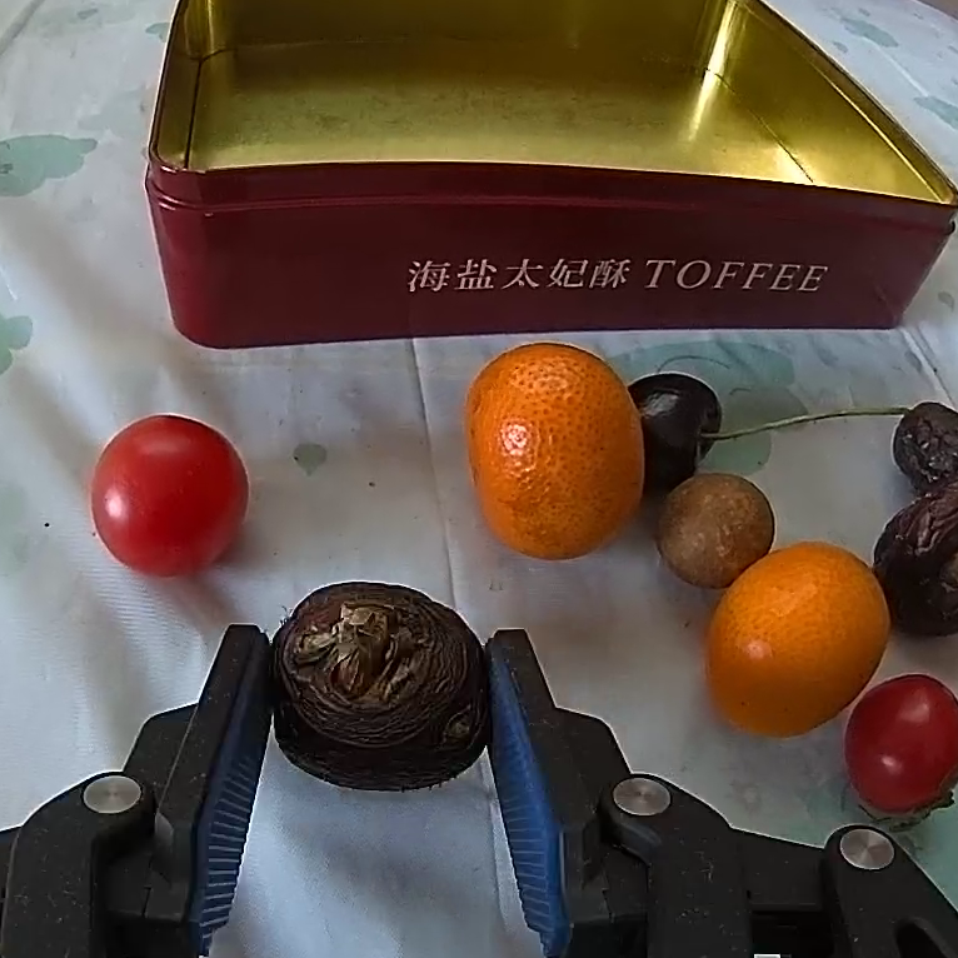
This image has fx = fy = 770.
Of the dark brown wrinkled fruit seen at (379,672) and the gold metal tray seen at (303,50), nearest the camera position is the dark brown wrinkled fruit.
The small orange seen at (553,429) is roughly 0.03 meters across.
